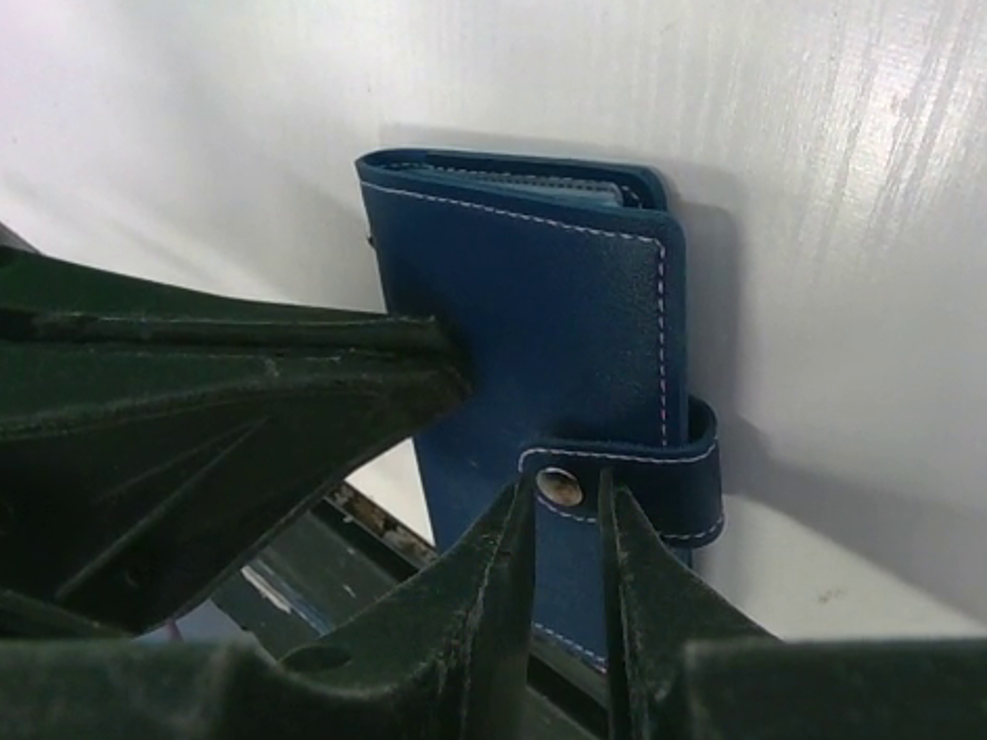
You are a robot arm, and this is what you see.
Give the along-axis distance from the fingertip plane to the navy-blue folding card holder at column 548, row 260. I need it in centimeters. 2.4 cm
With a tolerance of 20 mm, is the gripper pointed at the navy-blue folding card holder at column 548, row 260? no
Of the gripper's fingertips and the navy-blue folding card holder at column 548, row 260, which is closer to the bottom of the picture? the gripper's fingertips
